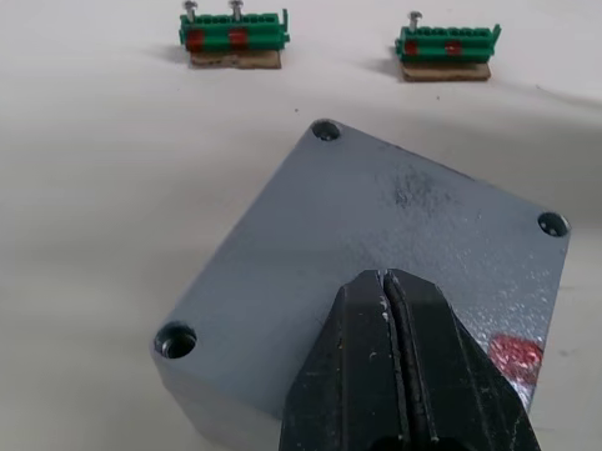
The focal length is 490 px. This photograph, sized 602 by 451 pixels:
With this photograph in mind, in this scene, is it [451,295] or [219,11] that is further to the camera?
[219,11]

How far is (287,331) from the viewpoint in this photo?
96 millimetres

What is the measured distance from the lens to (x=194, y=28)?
0.224 meters

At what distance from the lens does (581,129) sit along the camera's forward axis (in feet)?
0.745

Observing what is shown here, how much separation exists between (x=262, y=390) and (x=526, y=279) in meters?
0.063

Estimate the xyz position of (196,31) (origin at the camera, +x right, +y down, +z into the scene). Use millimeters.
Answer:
(-46, -85, 225)

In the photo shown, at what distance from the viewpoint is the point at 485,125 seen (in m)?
0.223

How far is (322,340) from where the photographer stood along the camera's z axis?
3.21 inches

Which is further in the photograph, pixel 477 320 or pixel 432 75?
pixel 432 75

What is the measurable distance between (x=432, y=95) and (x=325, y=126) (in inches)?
4.78

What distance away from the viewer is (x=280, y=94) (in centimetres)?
22.8

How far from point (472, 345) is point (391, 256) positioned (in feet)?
0.129

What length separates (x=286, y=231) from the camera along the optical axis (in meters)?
0.111

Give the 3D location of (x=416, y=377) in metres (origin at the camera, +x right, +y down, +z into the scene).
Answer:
(0.015, 0.020, 0.064)

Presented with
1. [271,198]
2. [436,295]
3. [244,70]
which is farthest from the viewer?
[244,70]

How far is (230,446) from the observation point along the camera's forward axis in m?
0.130

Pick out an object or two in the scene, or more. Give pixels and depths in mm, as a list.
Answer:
- flat grey square lid [372, 256]: 108 mm

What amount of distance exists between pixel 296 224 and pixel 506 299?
49 mm
